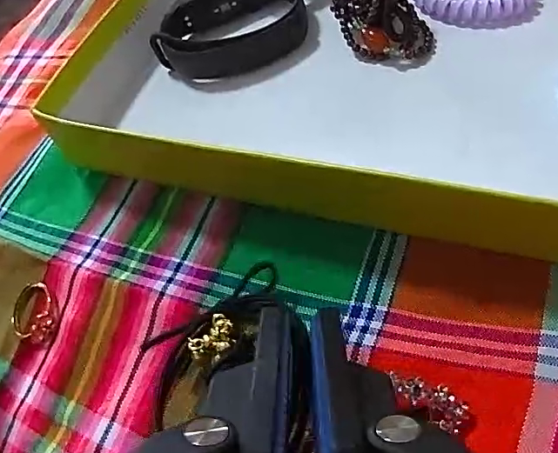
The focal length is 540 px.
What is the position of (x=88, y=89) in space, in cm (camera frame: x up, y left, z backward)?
(5.7, 8.0, -21.0)

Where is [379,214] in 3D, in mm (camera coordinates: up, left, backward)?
(3, -27, -144)

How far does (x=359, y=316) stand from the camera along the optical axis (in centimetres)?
14.4

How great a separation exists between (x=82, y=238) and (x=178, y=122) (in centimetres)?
5.9

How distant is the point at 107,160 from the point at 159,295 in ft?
0.18

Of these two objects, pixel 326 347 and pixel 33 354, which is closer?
pixel 326 347

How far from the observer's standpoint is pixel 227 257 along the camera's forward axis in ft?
0.55

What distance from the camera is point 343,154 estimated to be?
0.17 meters

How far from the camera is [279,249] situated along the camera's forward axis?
6.40 inches

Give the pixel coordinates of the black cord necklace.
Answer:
[210, 333]

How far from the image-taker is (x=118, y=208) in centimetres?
19.3

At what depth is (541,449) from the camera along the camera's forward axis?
0.11 meters

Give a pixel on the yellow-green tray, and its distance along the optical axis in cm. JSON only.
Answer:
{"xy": [481, 206], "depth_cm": 12.0}

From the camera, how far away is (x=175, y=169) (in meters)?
0.17

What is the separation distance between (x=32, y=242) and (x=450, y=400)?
159mm

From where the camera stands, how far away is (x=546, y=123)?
0.506 ft

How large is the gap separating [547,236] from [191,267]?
0.11 meters

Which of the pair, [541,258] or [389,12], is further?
[389,12]

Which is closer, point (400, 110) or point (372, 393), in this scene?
point (372, 393)
